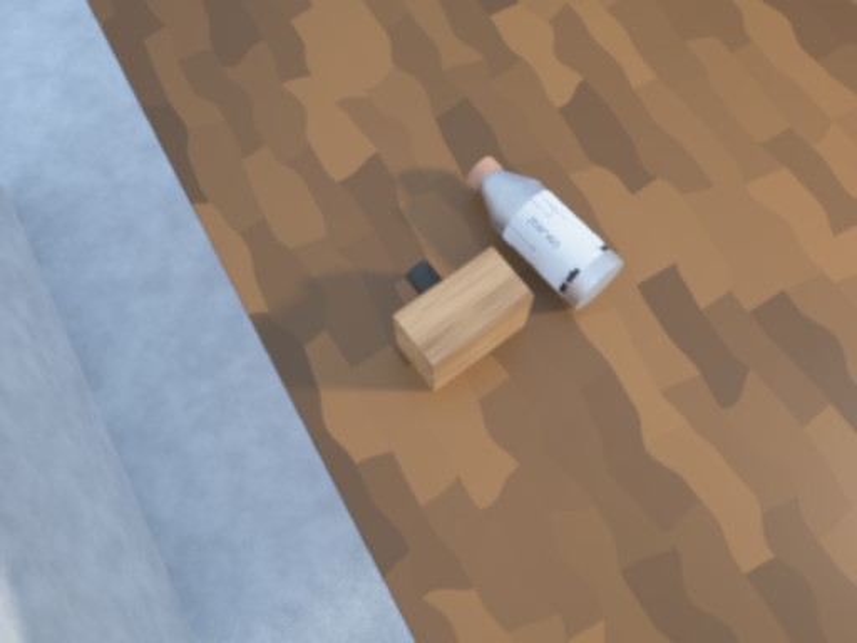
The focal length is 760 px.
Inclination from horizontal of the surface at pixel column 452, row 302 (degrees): 0
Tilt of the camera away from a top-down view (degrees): 20
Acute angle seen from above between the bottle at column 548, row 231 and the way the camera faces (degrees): 40
